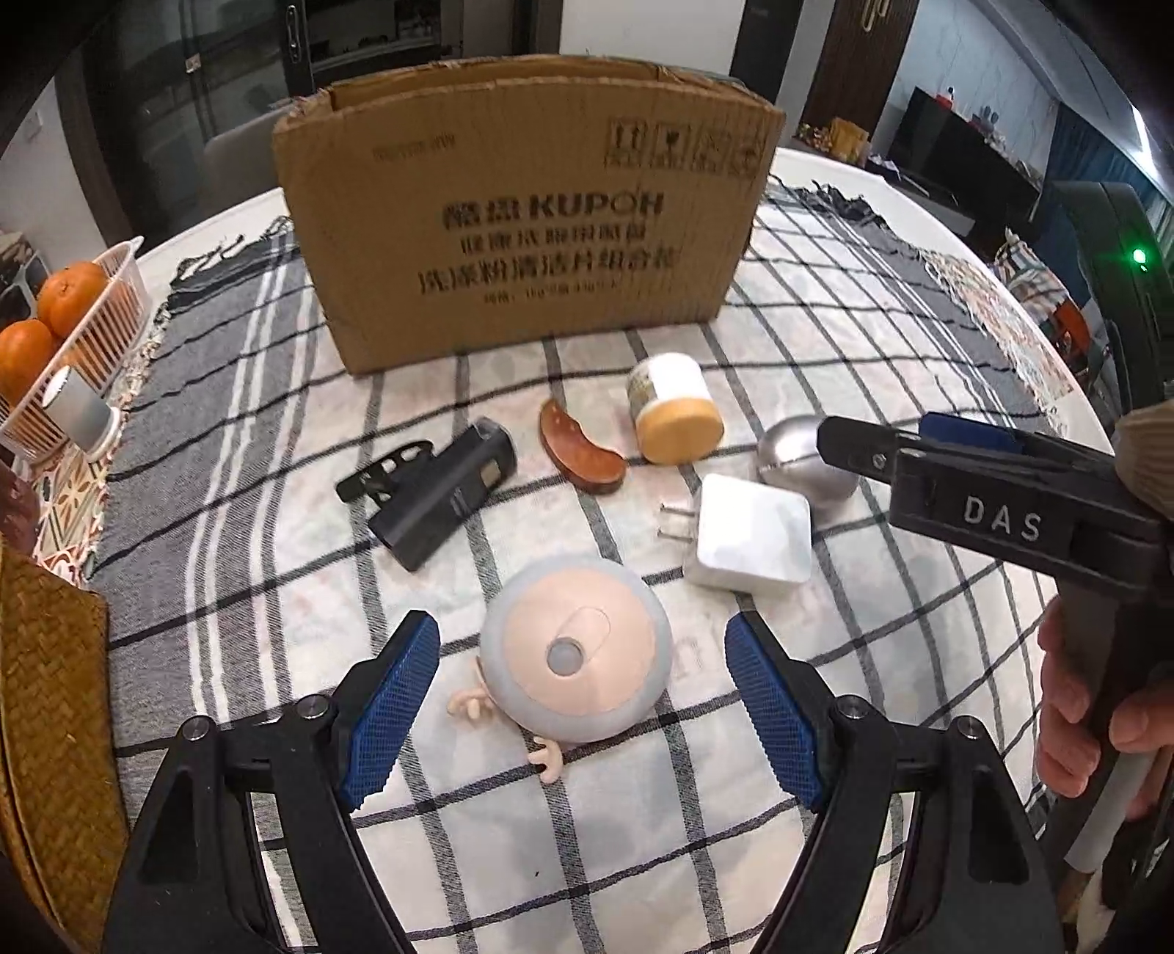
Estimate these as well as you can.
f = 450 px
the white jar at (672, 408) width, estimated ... 0.04 m
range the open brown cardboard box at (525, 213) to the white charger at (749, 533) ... 0.17 m
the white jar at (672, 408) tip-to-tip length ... 0.05 m
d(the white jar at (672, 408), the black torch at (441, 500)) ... 0.10 m
